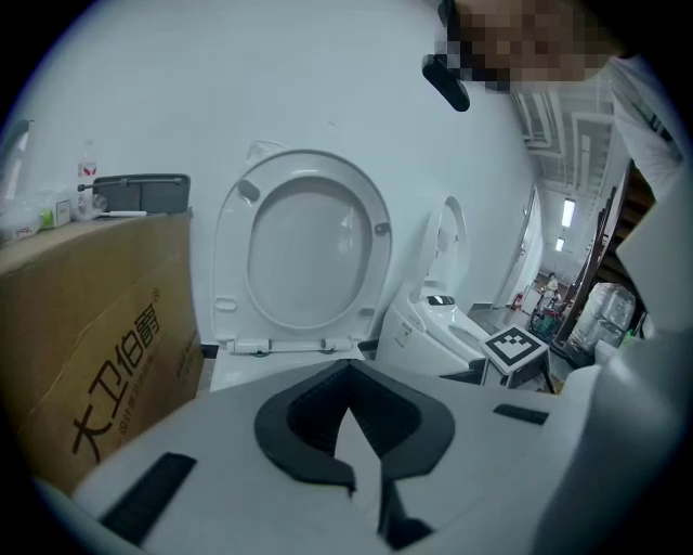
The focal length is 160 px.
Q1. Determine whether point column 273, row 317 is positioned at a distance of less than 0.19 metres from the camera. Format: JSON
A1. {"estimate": false}

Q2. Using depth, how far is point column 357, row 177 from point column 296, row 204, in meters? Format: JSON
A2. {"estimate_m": 0.134}

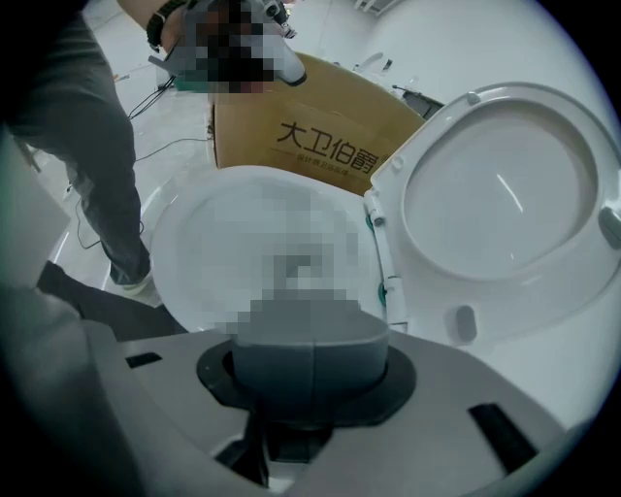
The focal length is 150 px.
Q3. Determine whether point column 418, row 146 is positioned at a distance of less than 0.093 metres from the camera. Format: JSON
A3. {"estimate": false}

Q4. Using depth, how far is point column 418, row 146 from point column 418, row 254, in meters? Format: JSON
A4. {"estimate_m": 0.212}

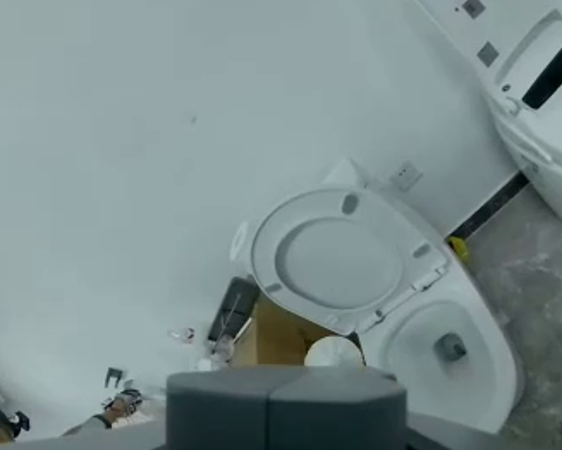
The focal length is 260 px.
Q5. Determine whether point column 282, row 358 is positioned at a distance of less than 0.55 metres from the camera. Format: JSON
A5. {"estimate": false}

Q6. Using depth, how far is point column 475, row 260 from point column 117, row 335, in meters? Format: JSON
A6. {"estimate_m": 1.729}

